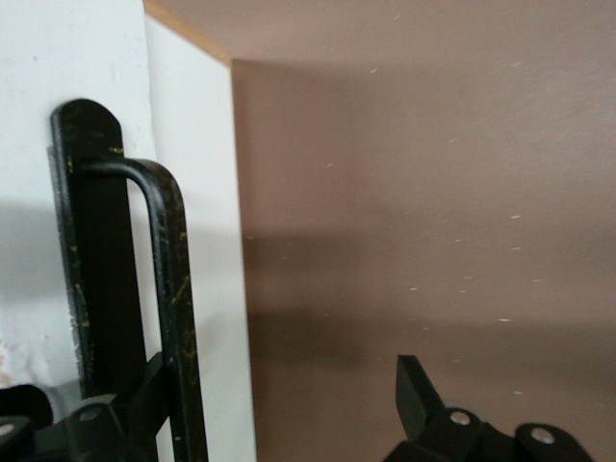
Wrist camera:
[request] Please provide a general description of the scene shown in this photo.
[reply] A worn black handle with yellowish scuff marks is mounted on a white surface at the left. A large, plain brown surface with small pale specks fills most of the rest of the view. Black gripper parts are visible along the bottom edge.
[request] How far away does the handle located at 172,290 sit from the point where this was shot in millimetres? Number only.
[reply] 123
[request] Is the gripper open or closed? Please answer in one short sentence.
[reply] The gripper is open.
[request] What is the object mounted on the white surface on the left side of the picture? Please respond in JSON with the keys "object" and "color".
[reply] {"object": "handle", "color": "black"}
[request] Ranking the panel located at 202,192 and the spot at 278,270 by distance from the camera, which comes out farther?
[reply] spot at 278,270
